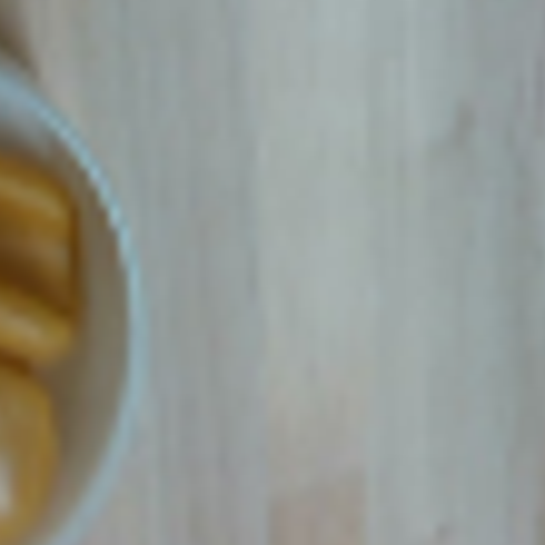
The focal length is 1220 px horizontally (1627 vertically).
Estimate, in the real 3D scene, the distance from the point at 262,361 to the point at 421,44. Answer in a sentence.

From the point at 262,361 to the point at 421,44 it is 0.085 metres.

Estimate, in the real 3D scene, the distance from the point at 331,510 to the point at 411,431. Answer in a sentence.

From the point at 331,510 to the point at 411,431 it is 0.032 metres.

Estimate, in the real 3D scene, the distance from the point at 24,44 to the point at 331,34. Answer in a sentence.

From the point at 24,44 to the point at 331,34 it is 0.082 metres.

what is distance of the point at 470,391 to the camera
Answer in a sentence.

The distance from the camera to the point at 470,391 is 0.387 metres.

